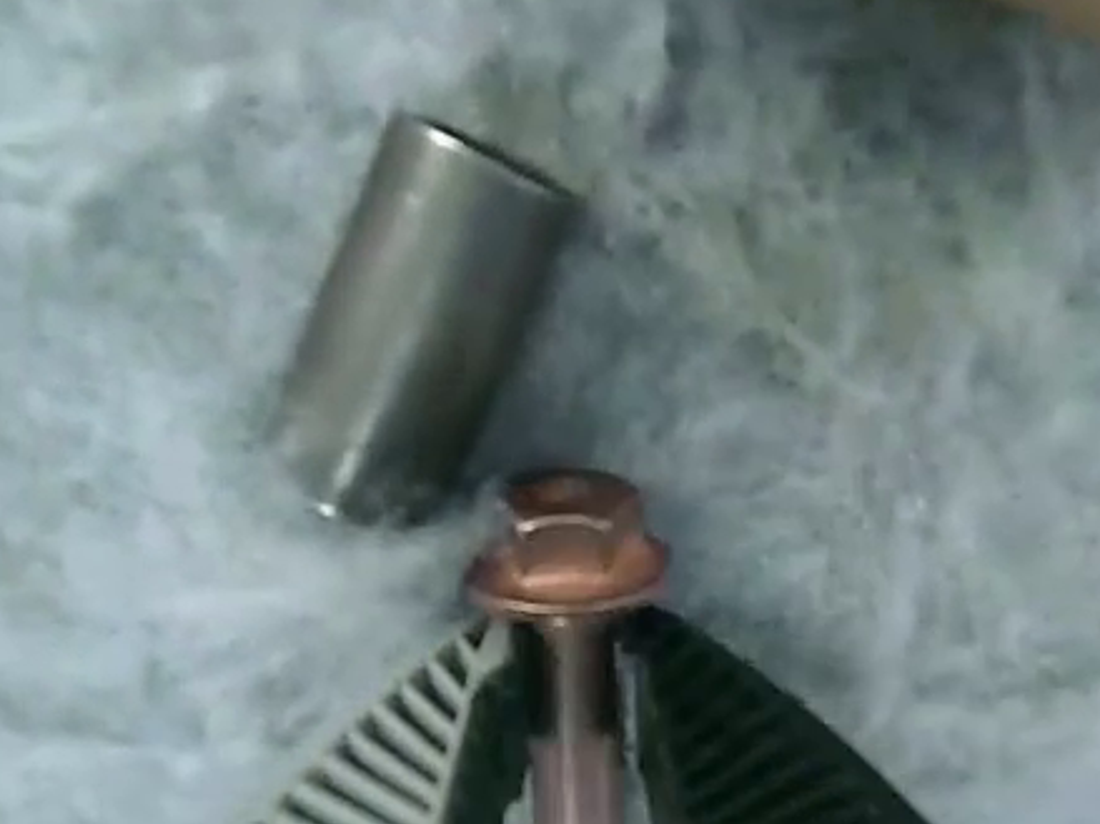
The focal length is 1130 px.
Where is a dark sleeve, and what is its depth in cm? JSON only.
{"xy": [422, 319], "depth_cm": 9.6}
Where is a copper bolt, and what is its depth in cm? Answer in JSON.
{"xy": [572, 752], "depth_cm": 11.5}
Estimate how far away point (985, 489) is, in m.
0.12
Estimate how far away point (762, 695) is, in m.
0.10
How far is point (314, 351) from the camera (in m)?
0.10
